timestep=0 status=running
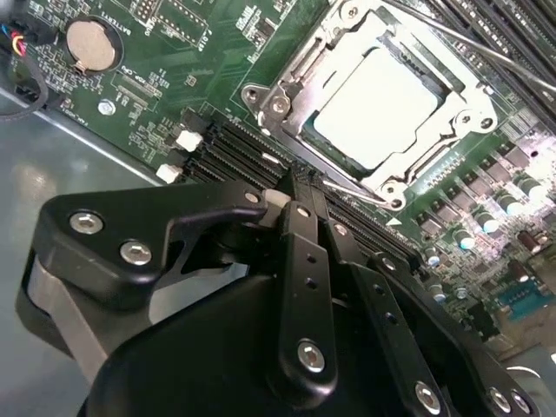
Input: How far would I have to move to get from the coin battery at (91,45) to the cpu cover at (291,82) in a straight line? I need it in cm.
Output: 8.5 cm.
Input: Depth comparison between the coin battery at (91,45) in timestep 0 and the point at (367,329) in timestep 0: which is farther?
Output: The coin battery at (91,45) in timestep 0.
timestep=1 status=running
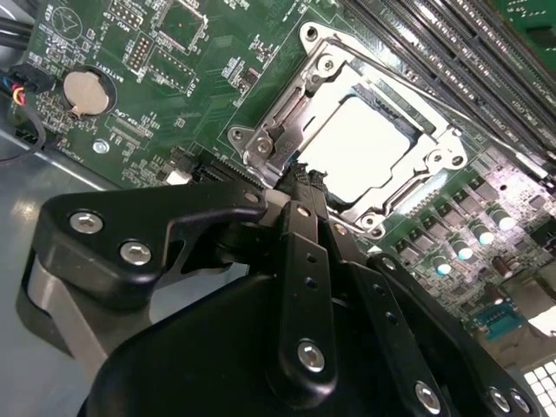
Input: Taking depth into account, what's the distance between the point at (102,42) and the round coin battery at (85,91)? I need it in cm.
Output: 2.3 cm.
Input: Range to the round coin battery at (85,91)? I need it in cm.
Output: 15.2 cm.
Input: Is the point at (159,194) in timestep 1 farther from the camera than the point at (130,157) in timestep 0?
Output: No.
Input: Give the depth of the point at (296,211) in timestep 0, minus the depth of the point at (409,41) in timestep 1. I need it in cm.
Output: -2.2 cm.
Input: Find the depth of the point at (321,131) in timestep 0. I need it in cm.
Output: 15.6 cm.
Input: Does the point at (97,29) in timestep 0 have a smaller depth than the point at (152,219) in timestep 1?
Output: No.
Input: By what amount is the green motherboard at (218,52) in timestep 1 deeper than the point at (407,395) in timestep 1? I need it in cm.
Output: 8.5 cm.
